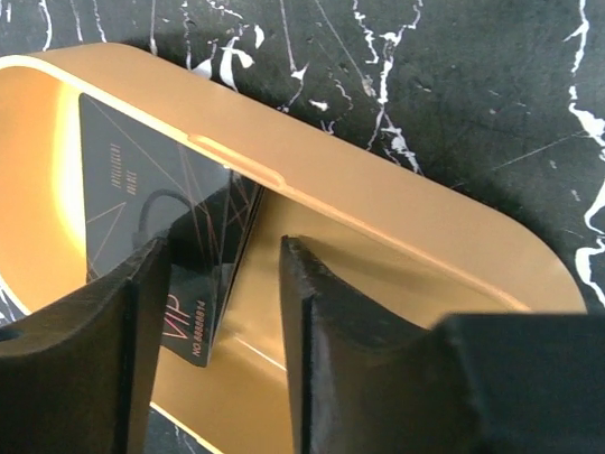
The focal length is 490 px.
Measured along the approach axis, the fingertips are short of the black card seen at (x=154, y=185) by 0.9 cm.
